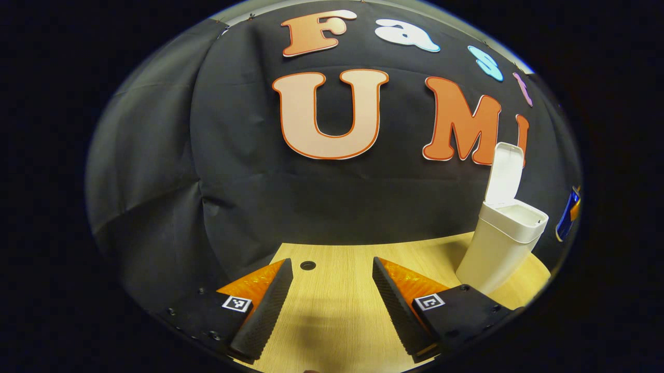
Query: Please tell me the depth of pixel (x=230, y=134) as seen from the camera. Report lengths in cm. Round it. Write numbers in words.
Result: Forty-three centimetres.
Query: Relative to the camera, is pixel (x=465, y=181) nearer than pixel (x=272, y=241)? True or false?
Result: True.
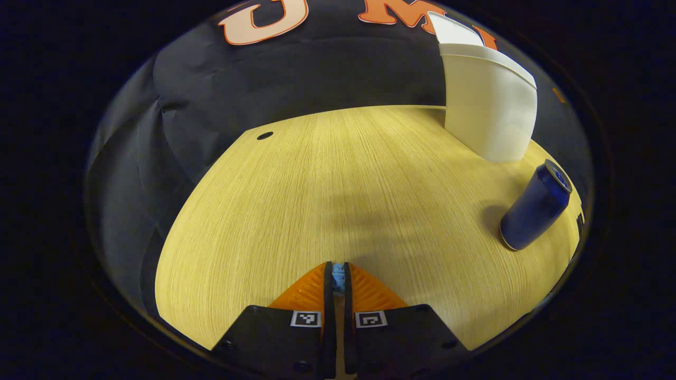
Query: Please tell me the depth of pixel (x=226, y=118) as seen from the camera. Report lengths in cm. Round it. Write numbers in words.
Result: Forty-three centimetres.
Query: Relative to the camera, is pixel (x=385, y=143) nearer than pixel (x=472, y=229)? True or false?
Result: False.
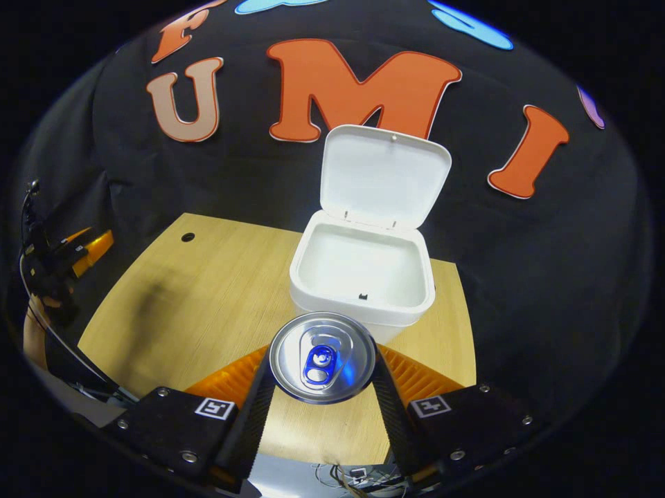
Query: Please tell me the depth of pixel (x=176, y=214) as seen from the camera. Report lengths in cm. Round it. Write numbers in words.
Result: Sixty-seven centimetres.
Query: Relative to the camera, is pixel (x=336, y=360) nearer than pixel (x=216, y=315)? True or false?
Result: True.
